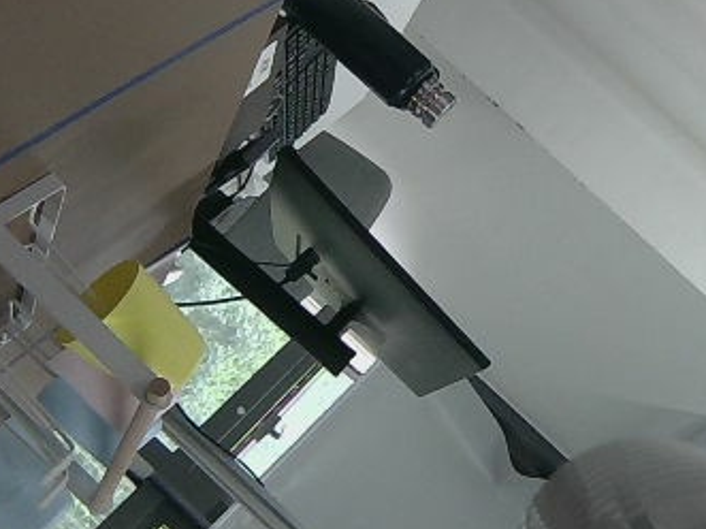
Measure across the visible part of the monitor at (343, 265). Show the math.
True size ≈ 31.3 cm
Edges: (271, 187), (452, 382)
Apparent size = √((452 − 271)² + (382 − 187)²) = 266 px
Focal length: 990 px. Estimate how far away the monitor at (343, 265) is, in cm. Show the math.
Distance = focal length × true size / apparent size = 990 × 31.3 / 266 = 116.5 cm
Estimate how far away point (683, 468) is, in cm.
19.6
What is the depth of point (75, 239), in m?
0.838
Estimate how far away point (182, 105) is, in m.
0.804
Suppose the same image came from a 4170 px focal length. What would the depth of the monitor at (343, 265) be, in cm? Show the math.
Distance = focal length × true size / apparent size = 4170 × 31.3 / 266 = 490.7 cm
